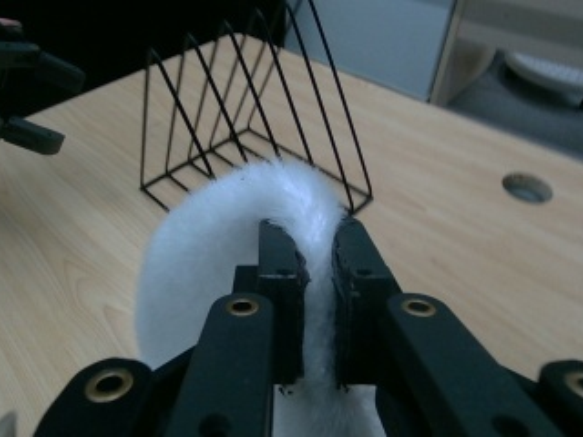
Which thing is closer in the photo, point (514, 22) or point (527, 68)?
point (514, 22)

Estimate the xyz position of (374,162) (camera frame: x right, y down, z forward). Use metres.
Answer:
(0.094, -0.063, 0.456)

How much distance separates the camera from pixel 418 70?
4.893 ft

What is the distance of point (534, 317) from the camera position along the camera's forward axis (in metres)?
0.32

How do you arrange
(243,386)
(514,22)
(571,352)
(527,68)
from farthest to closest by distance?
(527,68) > (514,22) > (571,352) > (243,386)

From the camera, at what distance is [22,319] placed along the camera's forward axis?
1.021ft

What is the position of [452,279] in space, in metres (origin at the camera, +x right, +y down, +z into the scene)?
(0.138, 0.052, 0.345)

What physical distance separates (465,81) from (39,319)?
5.828 ft

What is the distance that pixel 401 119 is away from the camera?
0.52m

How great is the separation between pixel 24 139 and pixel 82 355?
174 millimetres

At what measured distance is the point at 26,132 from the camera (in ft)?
0.97

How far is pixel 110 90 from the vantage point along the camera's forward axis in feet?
1.90

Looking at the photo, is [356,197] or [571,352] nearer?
[571,352]

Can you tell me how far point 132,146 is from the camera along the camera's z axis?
1.572ft

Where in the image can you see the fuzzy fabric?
(254, 226)

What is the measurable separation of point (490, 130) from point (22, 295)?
0.54 m

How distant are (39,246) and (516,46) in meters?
1.42

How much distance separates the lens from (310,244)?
99 millimetres
